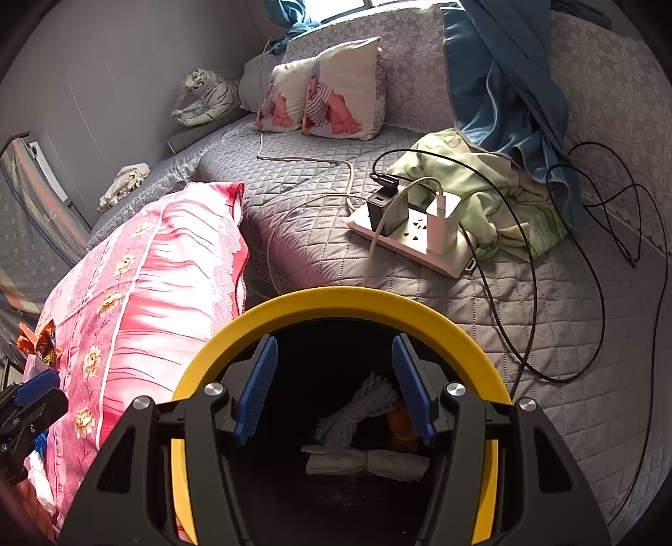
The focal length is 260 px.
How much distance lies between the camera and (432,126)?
664 millimetres

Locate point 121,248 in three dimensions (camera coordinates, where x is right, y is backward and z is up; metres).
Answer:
(-0.388, -0.346, 0.044)

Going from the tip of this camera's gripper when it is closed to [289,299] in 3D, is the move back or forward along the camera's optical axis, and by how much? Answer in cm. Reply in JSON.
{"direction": "forward", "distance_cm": 9.2}

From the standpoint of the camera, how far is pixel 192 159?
1248mm

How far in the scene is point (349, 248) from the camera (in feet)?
1.29

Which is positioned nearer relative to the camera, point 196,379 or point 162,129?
point 196,379

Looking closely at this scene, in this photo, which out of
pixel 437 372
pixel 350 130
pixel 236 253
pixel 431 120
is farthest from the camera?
pixel 350 130

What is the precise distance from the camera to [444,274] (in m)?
0.32

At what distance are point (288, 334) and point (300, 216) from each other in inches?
12.11

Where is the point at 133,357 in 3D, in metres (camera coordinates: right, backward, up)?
(-0.215, -0.201, -0.090)

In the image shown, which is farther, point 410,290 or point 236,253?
point 236,253

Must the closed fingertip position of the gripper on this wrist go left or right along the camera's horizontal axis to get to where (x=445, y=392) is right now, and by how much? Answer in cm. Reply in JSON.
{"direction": "right", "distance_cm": 3.5}

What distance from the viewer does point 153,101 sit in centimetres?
142.0

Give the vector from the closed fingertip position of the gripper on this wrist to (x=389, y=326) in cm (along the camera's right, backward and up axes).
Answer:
(4.2, -7.1, -0.6)

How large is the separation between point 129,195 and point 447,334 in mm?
1964

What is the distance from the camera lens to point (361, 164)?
1.976 ft

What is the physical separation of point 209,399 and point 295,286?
0.41 meters

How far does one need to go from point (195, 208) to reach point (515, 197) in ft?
1.86

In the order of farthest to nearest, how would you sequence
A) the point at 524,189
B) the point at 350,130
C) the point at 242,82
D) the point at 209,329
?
the point at 242,82 → the point at 350,130 → the point at 524,189 → the point at 209,329

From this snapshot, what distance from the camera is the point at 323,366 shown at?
0.25 metres

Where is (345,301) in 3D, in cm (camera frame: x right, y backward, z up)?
(0.8, -21.0, -2.3)

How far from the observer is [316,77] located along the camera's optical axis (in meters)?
0.76

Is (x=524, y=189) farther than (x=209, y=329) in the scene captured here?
Yes

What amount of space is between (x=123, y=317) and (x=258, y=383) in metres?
0.27

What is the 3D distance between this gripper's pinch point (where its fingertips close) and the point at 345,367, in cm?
13.8

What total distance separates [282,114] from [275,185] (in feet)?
1.97

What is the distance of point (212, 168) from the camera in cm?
90.6
